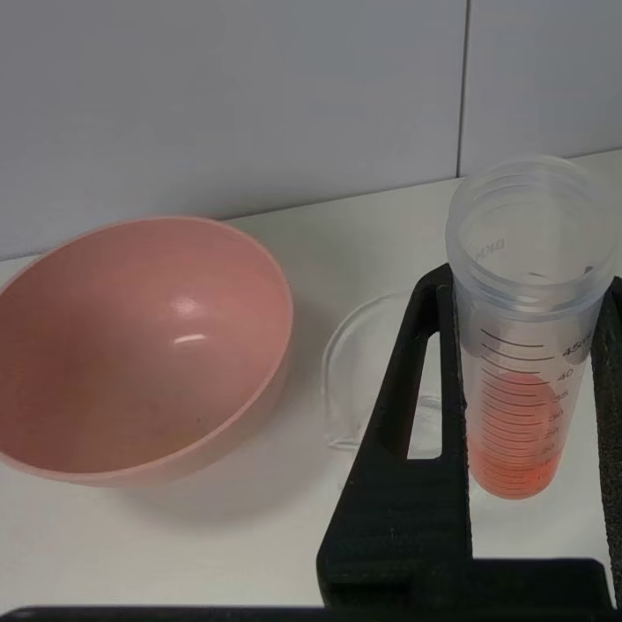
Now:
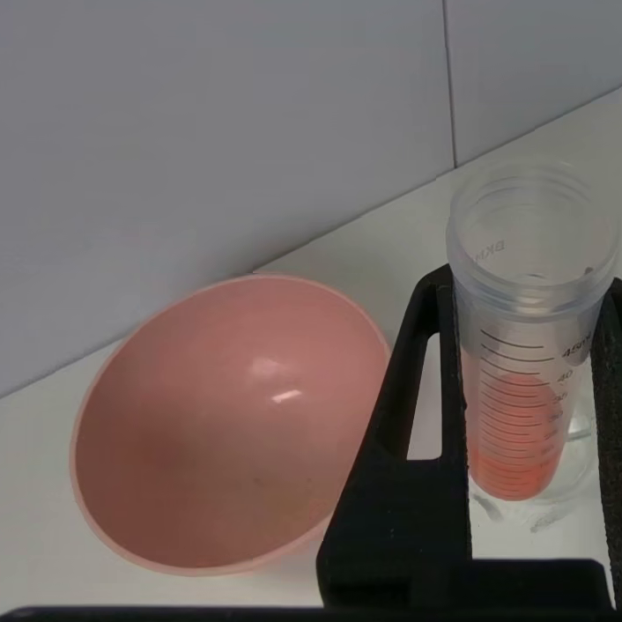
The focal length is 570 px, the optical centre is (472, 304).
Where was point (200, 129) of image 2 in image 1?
[193, 70]
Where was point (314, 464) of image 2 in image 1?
[204, 413]
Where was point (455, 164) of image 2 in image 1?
[457, 174]
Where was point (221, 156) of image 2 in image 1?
[211, 100]
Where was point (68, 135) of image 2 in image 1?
[61, 40]
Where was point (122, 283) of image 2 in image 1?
[95, 193]
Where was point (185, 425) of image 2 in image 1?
[98, 340]
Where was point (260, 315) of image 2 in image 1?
[198, 258]
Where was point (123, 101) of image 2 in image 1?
[121, 23]
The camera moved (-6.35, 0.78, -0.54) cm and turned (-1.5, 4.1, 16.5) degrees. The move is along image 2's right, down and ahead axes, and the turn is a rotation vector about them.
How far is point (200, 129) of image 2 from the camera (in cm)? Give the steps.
Same point in image 1: (193, 70)
Lens distortion: small
Corrected for the turn = (193, 70) rotated by (1.5, -4.1, -16.5) degrees = (77, 142)
Disparity in x = 77 - 200 = -123 px
Pixels from centre = 77 - 472 = -395 px
Depth = (focal length · move right - pixels from centre · move ahead) / disparity = (570 · (-6.35) - (-395) · (-0.54)) / (-123) = (-3619.5 - 213.3) / (-123) = -3832.8 / (-123) = 31.2 cm
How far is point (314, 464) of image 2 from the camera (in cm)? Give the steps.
Same point in image 1: (204, 413)
Lens distortion: small
Corrected for the turn = (204, 413) rotated by (1.5, -4.1, -16.5) degrees = (197, 481)
Disparity in x = 197 - 314 = -117 px
Pixels from centre = 197 - 472 = -275 px
Depth = (focal length · move right - pixels from centre · move ahead) / disparity = (570 · (-6.35) - (-275) · (-0.54)) / (-117) = (-3619.5 - 148.5) / (-117) = -3768 / (-117) = 32.2 cm
